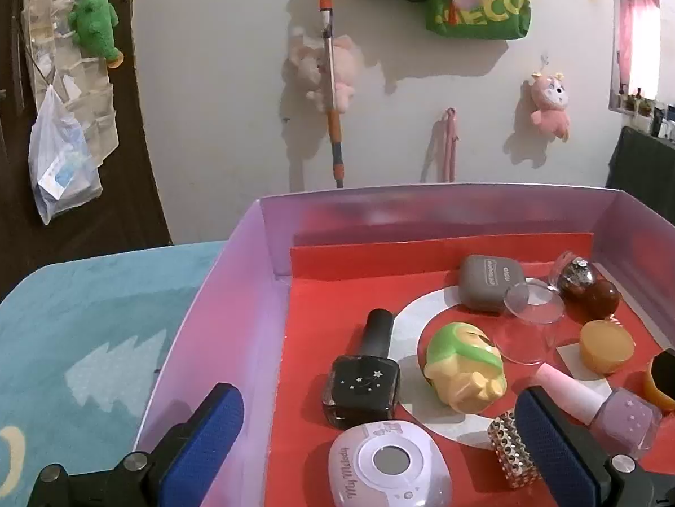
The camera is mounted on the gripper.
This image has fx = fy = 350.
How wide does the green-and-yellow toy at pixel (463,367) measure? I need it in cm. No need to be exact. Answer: 4
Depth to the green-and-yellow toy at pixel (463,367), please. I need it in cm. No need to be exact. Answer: 15
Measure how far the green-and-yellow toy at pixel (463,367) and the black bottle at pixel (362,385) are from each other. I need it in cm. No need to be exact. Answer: 5
